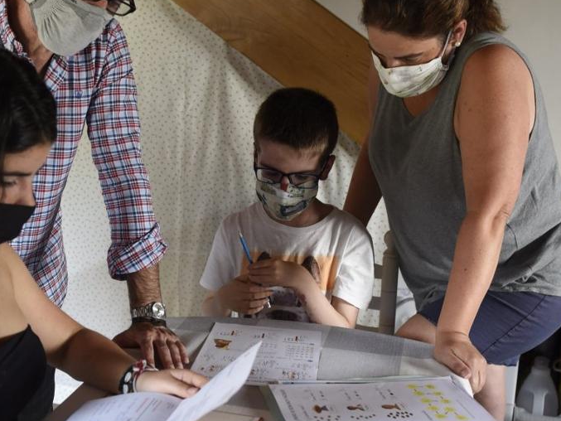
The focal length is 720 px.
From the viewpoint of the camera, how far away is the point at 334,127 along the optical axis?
1706 millimetres

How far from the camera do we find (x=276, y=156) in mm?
1666

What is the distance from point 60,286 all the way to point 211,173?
0.75 m

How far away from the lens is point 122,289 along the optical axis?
2461 mm

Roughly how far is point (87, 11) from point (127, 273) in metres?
0.56

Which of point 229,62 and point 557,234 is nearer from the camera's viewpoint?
point 557,234

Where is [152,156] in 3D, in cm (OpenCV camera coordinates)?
(-42, -18, 233)

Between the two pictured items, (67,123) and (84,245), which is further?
(84,245)

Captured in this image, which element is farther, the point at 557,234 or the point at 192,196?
the point at 192,196

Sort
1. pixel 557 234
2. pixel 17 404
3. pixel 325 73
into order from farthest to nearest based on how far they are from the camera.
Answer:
pixel 325 73 → pixel 557 234 → pixel 17 404

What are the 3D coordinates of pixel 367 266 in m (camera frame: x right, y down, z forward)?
(0.21, 0.14, 1.76)

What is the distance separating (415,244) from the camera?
157 cm

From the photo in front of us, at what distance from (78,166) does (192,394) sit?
1.57 m

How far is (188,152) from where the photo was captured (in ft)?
7.56

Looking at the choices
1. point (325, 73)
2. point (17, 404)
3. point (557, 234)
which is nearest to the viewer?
point (17, 404)

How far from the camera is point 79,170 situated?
2.40 metres

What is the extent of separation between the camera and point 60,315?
1.15m

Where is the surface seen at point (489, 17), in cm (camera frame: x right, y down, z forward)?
(40, -37, 140)

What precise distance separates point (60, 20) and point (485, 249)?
89 centimetres

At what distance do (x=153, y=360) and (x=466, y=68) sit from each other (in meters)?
0.75

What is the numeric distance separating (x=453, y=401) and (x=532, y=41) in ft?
5.54

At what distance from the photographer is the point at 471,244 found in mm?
1219

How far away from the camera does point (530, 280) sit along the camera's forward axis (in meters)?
1.50
